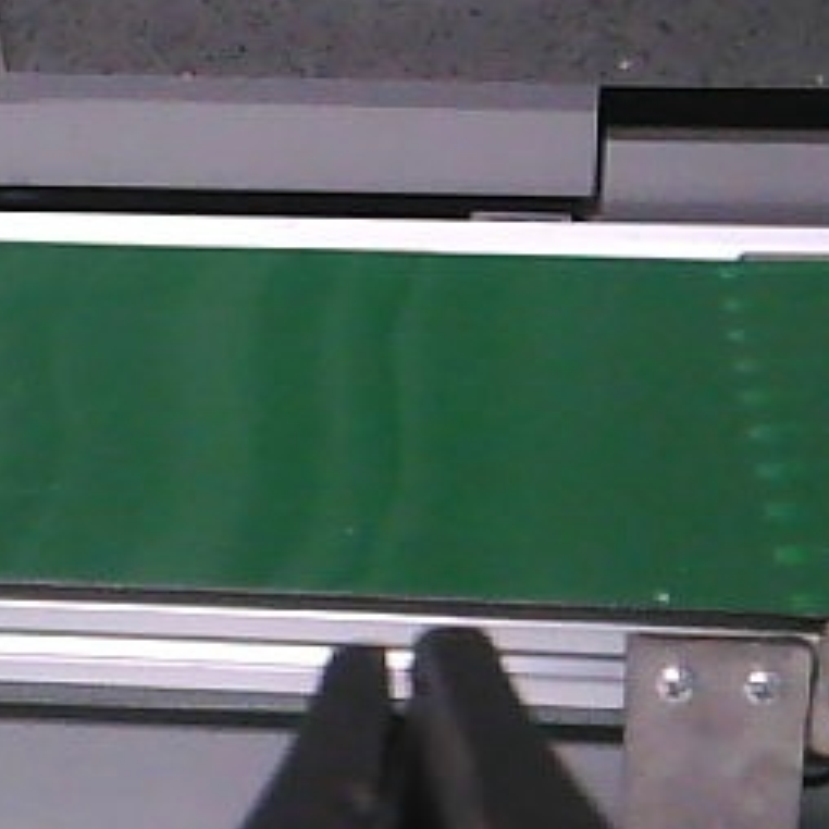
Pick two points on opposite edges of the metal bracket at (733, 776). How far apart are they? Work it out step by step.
Real size ≈ 3.3 cm
Edges: (624, 770), (800, 781)
Apparent size = √((800 - 624)² + (781 - 770)²) = 176 px
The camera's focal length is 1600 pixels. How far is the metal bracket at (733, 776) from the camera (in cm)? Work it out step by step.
Distance = focal length × real size / apparent size = 1600 × 3.3 / 176 = 30.0 cm
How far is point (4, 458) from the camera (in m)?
0.344
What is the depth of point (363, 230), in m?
0.615
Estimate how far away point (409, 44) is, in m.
0.577
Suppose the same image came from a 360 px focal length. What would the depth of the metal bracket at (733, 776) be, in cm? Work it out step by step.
Distance = focal length × real size / apparent size = 360 × 3.3 / 176 = 6.8 cm
